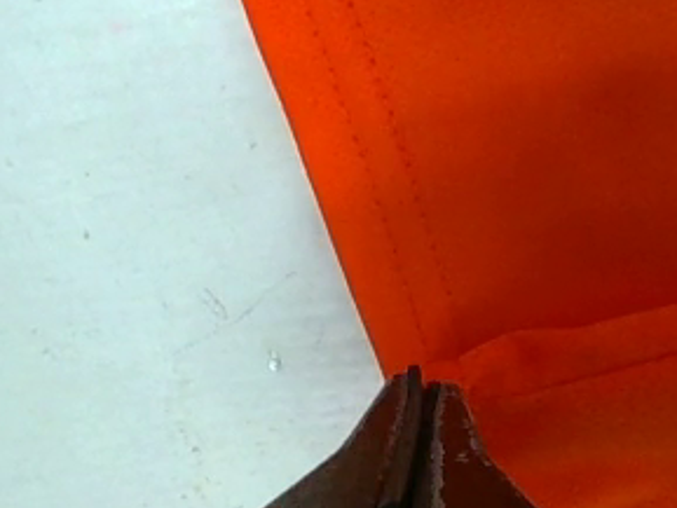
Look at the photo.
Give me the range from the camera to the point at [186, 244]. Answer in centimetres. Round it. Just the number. 18
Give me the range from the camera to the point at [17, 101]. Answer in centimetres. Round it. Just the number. 17
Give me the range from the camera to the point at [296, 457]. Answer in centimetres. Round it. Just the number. 19
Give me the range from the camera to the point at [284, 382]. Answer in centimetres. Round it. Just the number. 18
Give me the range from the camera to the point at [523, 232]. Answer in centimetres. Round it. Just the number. 16
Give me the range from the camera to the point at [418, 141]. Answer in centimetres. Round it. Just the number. 16
